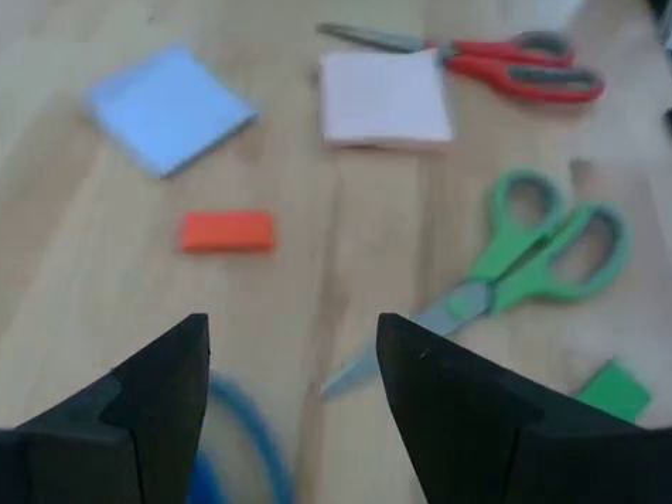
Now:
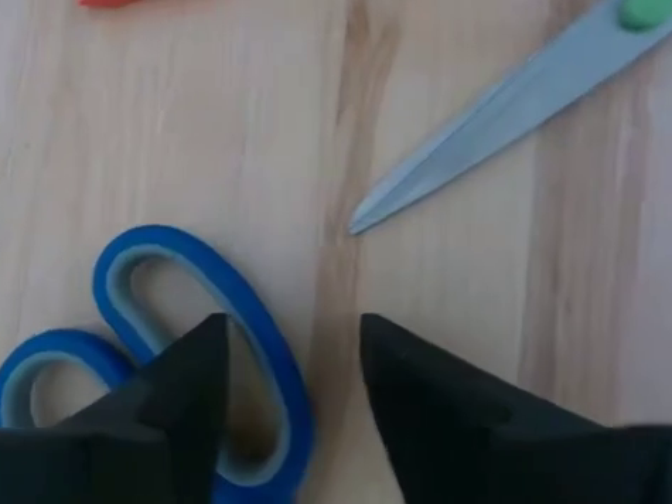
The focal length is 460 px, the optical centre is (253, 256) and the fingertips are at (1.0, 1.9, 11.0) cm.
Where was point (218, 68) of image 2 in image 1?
[250, 297]
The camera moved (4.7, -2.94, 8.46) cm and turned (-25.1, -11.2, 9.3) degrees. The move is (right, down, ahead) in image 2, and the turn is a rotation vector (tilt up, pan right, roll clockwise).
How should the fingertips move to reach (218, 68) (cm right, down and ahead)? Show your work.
In image 1: (250, 297)
Lens distortion: small
With the camera's turn undone = (250, 297) rotated by (25.1, 11.2, -9.3) degrees = (334, 80)
Shift in x = 334 - 218 = 116 px
Pixels from centre = 334 - 253 = 81 px
Depth = (focal length * move right - pixels from centre * move ahead) / shift = (460 * 4.7 - 81 * 8.46) / 116 = (2162 - 685.26) / 116 = 1476.74 / 116 = 12.7 cm
Right of the camera = (x - centre x) * depth / focal length = (218 - 253) * 12.7 / 460 = -1.0 cm
Down from the camera = (y - centre y) * depth / focal length = (68 - 256) * 12.7 / 460 = -5.2 cm
Offset = (right, down, depth) - fingertips = (-1.0, -5.2, 12.7) - (1.0, 1.9, 11.0) = (-2.0, -7.1, 1.7) cm
Would the fingertips close on that exact spot? no
